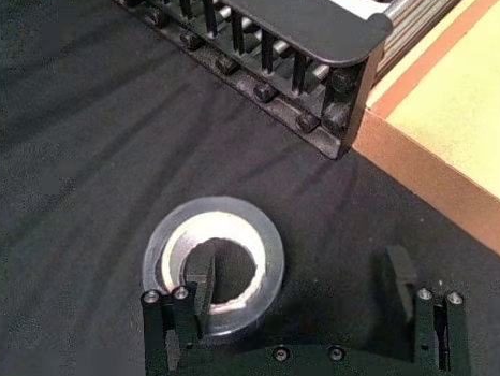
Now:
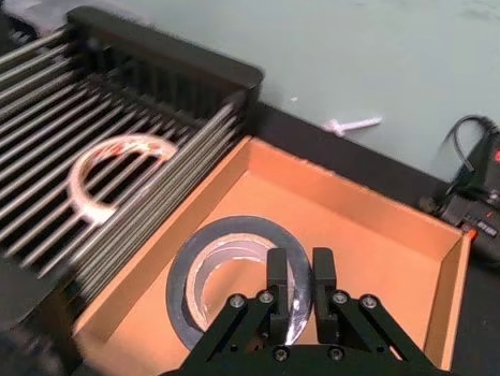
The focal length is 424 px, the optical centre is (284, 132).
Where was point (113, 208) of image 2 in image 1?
[372, 2]
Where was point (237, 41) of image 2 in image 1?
out of view
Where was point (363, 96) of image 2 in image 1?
out of view
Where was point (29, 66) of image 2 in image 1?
out of view
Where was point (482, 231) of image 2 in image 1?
out of view
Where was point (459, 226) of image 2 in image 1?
out of view
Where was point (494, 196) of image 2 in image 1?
out of view
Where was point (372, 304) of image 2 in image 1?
on the gripper
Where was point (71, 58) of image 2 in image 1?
out of view
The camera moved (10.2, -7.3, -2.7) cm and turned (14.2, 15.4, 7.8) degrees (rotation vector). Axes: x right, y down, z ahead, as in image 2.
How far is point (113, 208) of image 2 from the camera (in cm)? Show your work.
Match in image 1: (372, 2)
Lens distortion: small
Corrected for the turn = (372, 2) rotated by (-14.2, -15.4, -7.8) degrees = (245, 110)
Disparity in x = 245 − 113 = 132 px
Pixels from centre = 245 − 284 = -39 px
Depth = (focal length × move right − pixels from centre × move ahead) / disparity = (424 × 10.2 − (-39) × (-2.7)) / 132 = (4324.8 − 105.3) / 132 = 4219.5 / 132 = 32.0 cm
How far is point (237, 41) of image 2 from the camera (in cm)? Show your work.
Match in image 1: out of view, so can't triangulate
Estimated depth ≈ 47.8 cm
